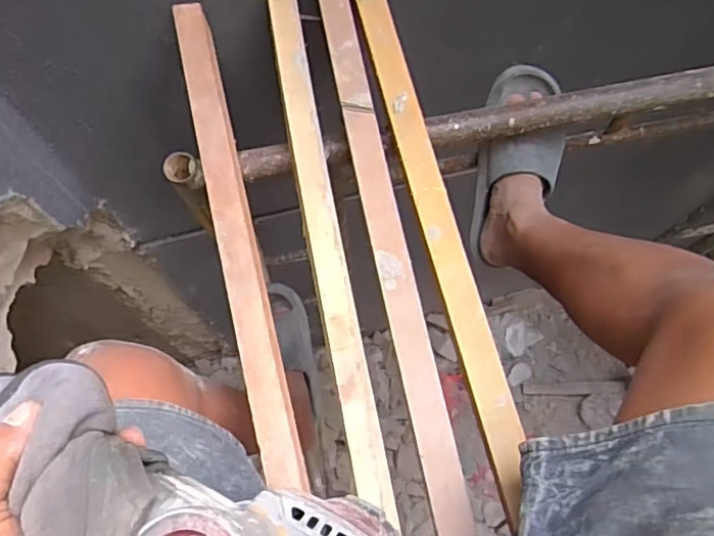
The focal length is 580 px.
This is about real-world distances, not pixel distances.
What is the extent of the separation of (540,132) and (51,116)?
748 millimetres

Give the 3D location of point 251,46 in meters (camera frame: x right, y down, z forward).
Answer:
(-0.155, -0.325, 0.878)

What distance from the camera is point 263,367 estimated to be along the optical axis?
60.1cm

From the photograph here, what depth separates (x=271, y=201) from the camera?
3.793 ft

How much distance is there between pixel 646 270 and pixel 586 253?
0.11 metres

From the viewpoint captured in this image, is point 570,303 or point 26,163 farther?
point 26,163

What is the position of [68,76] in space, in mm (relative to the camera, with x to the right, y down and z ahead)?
(-430, -285, 883)

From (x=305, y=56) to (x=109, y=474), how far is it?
60.2cm

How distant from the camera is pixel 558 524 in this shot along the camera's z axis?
418 mm

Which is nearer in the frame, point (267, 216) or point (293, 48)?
point (293, 48)

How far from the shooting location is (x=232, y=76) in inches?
35.22

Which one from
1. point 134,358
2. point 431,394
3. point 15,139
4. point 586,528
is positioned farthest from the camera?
point 15,139

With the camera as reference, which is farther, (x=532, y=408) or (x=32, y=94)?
(x=532, y=408)

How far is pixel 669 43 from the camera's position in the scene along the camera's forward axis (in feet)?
4.28

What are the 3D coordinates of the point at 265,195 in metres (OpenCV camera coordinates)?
(-0.181, -0.141, 1.159)

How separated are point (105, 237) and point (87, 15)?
1.972 ft

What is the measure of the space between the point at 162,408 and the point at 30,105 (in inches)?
25.29

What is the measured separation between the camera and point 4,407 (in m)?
0.32

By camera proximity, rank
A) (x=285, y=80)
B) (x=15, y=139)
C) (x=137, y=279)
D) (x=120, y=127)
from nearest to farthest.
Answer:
(x=285, y=80), (x=15, y=139), (x=120, y=127), (x=137, y=279)

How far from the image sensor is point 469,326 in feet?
2.01

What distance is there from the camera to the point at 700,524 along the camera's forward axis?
1.153 ft

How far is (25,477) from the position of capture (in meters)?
0.30

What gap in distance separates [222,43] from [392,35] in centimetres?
26.5
